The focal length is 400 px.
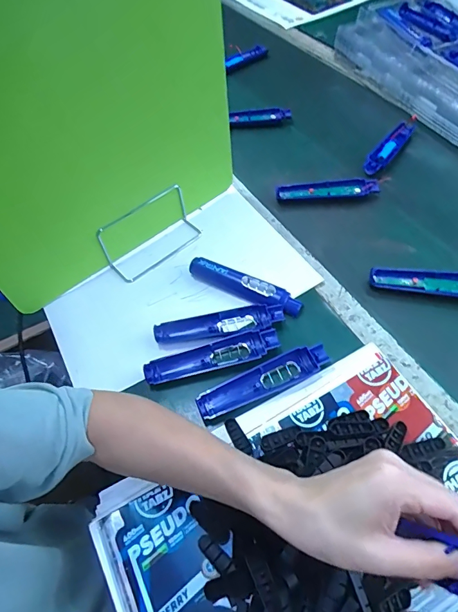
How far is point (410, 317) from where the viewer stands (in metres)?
0.557

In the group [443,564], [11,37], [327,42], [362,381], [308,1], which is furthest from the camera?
[308,1]

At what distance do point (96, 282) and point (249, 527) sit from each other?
40.5cm

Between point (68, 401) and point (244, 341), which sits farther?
point (244, 341)

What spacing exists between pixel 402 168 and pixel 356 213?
13.9 cm

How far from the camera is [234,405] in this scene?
0.480 meters

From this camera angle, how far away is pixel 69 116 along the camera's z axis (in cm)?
34.6

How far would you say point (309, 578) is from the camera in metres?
0.340

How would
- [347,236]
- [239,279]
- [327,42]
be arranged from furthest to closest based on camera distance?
1. [327,42]
2. [347,236]
3. [239,279]

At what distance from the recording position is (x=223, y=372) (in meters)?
0.504

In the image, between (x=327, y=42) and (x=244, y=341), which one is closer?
(x=244, y=341)

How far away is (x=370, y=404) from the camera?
1.504ft

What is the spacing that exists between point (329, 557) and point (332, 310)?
335 mm

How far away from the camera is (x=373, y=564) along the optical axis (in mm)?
259

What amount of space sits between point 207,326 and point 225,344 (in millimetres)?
39

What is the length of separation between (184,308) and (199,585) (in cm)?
32.6

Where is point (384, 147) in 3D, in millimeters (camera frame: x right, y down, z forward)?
(287, -293, 734)

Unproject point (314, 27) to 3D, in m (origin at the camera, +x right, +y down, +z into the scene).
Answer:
(0.240, -0.782, 1.116)

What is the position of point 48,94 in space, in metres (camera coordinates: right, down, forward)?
(-0.129, -0.151, 0.283)

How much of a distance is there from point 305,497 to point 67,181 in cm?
39.4

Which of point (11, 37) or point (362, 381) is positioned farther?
point (362, 381)

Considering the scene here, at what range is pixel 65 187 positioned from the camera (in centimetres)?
44.6

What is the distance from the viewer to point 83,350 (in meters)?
0.546
